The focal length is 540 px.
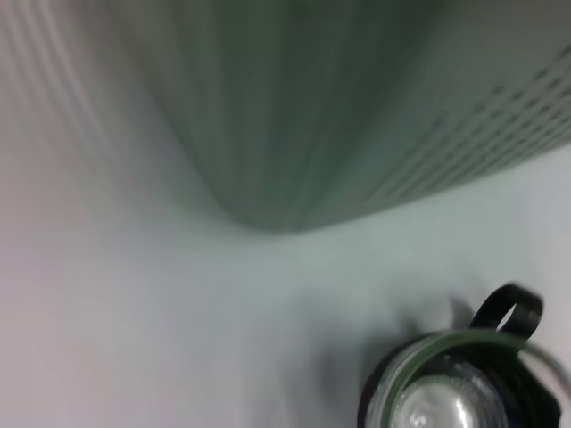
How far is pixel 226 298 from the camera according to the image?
0.757 feet

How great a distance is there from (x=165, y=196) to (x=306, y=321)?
0.269ft

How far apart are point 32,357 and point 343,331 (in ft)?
0.415

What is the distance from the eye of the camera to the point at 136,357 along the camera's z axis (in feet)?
0.726

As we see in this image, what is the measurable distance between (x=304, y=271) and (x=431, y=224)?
0.204ft

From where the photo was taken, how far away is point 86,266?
0.750 feet

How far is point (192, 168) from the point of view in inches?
9.57

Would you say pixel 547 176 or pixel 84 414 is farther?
pixel 547 176

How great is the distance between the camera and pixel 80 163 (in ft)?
0.784

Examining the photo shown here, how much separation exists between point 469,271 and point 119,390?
157 millimetres

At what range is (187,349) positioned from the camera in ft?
0.734

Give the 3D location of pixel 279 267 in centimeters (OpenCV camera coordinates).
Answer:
(0.0, 2.2, 23.7)

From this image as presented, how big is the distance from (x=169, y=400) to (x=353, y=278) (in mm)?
92

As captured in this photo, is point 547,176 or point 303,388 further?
point 547,176

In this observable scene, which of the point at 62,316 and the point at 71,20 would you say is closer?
the point at 62,316

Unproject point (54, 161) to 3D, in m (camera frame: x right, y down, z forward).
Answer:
(-0.098, -0.024, 0.238)

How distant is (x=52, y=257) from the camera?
0.228 m

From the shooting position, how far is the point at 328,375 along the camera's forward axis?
0.227 meters

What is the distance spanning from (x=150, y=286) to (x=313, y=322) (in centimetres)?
7.1

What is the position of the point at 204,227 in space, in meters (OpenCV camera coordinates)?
(-0.033, 0.004, 0.237)

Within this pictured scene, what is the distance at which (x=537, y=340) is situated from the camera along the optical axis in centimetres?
23.8
